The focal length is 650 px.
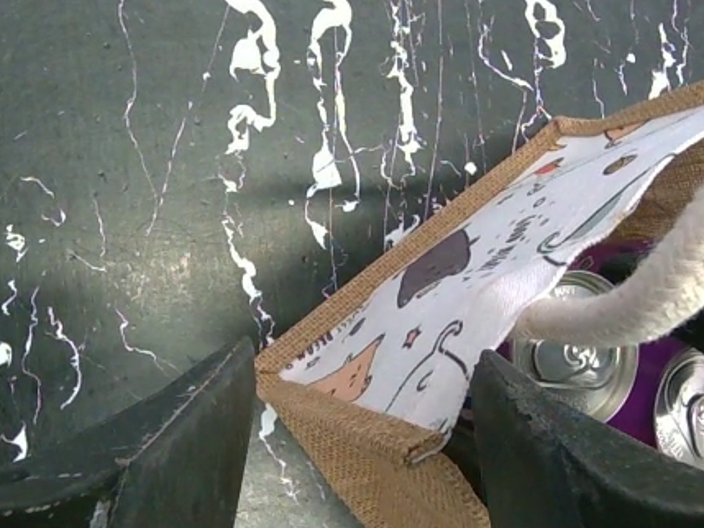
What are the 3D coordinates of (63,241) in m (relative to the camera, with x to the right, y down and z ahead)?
(-0.115, -0.009, 0.259)

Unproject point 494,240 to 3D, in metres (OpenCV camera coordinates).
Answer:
(0.050, -0.008, 0.225)

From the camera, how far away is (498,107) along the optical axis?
34.2 centimetres

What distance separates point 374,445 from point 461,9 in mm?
255

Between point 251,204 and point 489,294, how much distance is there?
0.14 metres

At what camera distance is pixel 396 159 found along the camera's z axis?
31.7 centimetres

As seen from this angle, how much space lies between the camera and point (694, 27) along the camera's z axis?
402 millimetres

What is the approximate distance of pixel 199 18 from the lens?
28.5cm

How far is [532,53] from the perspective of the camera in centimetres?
35.2

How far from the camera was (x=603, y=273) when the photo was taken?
9.17 inches

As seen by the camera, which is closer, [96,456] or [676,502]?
[676,502]

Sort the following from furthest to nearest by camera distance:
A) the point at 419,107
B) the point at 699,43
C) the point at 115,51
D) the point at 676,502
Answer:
the point at 699,43 → the point at 419,107 → the point at 115,51 → the point at 676,502

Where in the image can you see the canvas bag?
(404, 523)

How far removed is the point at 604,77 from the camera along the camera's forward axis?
14.61 inches

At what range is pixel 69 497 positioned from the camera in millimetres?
62

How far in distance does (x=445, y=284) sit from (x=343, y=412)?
0.06m

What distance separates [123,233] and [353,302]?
0.342ft

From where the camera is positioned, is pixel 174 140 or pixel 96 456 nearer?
pixel 96 456
